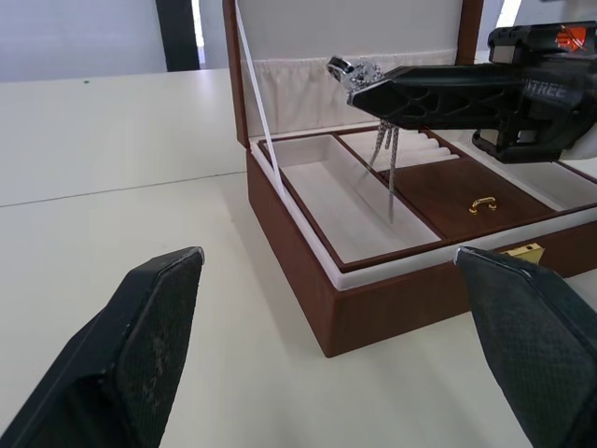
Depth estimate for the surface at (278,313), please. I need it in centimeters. It's roughly 23.1 centimeters from the lens.
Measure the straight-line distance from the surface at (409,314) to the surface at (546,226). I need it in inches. Somewhere around 3.8 inches.
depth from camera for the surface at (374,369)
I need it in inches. 7.9 inches.
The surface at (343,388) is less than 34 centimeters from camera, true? yes
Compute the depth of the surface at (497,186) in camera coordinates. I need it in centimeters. Around 24.2 centimeters.
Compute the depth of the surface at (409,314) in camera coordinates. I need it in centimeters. The surface at (409,314) sits about 20.3 centimeters away.
